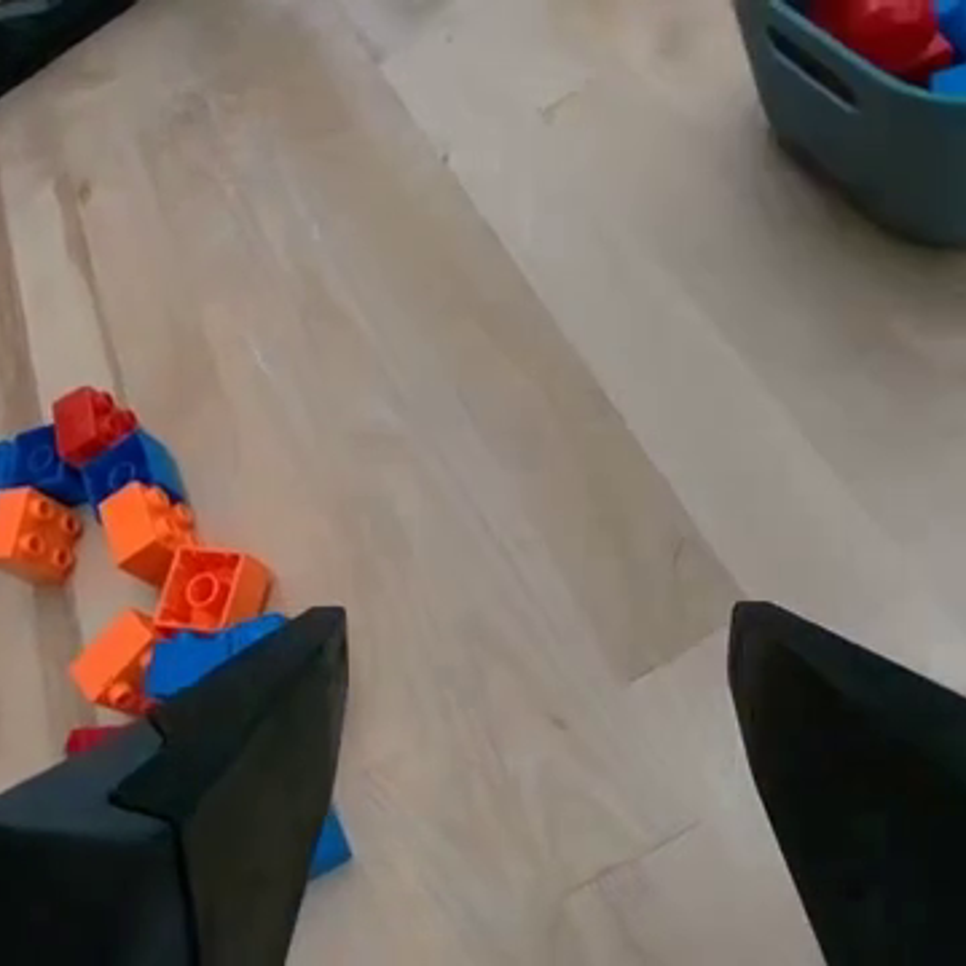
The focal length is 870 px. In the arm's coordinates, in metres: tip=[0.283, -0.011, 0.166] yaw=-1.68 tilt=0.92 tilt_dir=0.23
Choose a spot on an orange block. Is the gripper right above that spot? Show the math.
Orange block: pixel (30, 532)
Where the gripper would land: (730, 812)
Gap right in the image: about -0.259 m
Gap up in the image: about 0.115 m
Image right, in the arm's axes = (cos(yaw), sin(yaw)) = (cos(-1.68), sin(-1.68)) = (-0.109, -0.994)
Image up, in the arm's axes = (-sin(yaw), cos(yaw)) = (0.994, -0.109)
Move = gap right * image right + gap up * image up = -0.259 * (-0.109, -0.994) + 0.115 * (0.994, -0.109) = (0.143, 0.245) m
New position = tip + move = (0.283, -0.011) + (0.143, 0.245) = (0.426, 0.234) m
Distance to move = sqrt(0.143^2 + 0.245^2) = 0.284 m
Lined up (within 0.02 m)? 0.284 >= 0.02, so no
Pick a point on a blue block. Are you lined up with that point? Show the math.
Blue block: pixel (138, 460)
Where the gripper would land: (730, 812)
Gap right in the image: about -0.215 m
Gap up in the image: about 0.144 m
Image right, in the arm's axes = (cos(yaw), sin(yaw)) = (cos(-1.68), sin(-1.68)) = (-0.109, -0.994)
Image up, in the arm's axes = (-sin(yaw), cos(yaw)) = (0.994, -0.109)
Move = gap right * image right + gap up * image up = -0.215 * (-0.109, -0.994) + 0.144 * (0.994, -0.109) = (0.167, 0.198) m
New position = tip + move = (0.283, -0.011) + (0.167, 0.198) = (0.450, 0.187) m
Distance to move = sqrt(0.167^2 + 0.198^2) = 0.259 m
Lined up (within 0.02 m)? 0.259 >= 0.02, so no
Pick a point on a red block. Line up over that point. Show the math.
Red block: pixel (89, 419)
Where the gripper would land: (730, 812)
Gap right in the image: about -0.238 m
Gap up in the image: about 0.164 m
Image right, in the arm's axes = (cos(yaw), sin(yaw)) = (cos(-1.68), sin(-1.68)) = (-0.109, -0.994)
Image up, in the arm's axes = (-sin(yaw), cos(yaw)) = (0.994, -0.109)
Move = gap right * image right + gap up * image up = -0.238 * (-0.109, -0.994) + 0.164 * (0.994, -0.109) = (0.189, 0.219) m
New position = tip + move = (0.283, -0.011) + (0.189, 0.219) = (0.472, 0.208) m
Distance to move = sqrt(0.189^2 + 0.219^2) = 0.289 m
Lined up before the move (within 0.02 m)? 0.289 >= 0.02, so no
